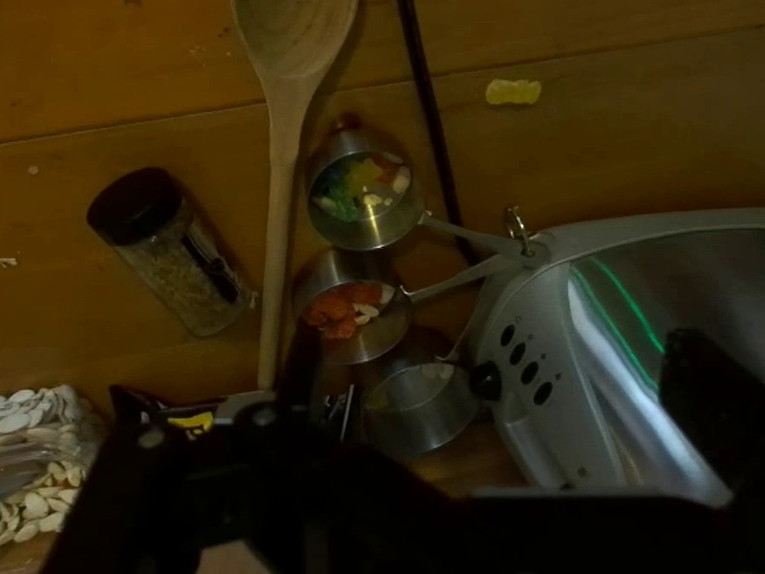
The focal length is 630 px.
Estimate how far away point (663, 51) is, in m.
0.339
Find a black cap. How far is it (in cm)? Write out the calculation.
Location: (138, 200)
Edges: (100, 234), (171, 177)
Size in the image = sqrt((171 - 100)**2 + (234 - 177)**2) = 91 px
Real size ~ 4.2 cm
Distance from the camera = focal length * real size / size in the image = 630 * 4.2 / 91 = 29.1 cm
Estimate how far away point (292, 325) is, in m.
0.407
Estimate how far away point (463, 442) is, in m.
0.488
